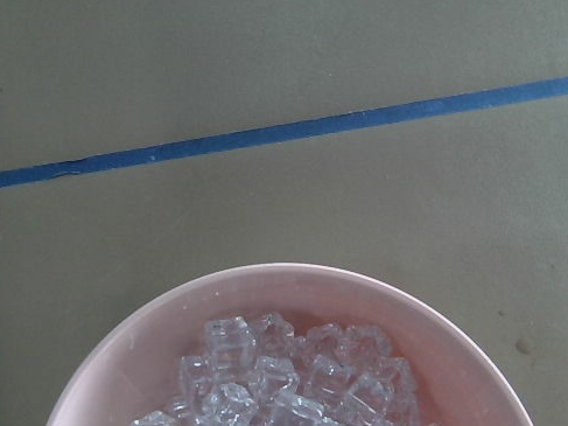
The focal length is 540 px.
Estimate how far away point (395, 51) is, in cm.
32.1
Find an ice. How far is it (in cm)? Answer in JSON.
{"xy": [229, 406], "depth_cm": 26.2}
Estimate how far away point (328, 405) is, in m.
0.260
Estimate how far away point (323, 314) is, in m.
0.262
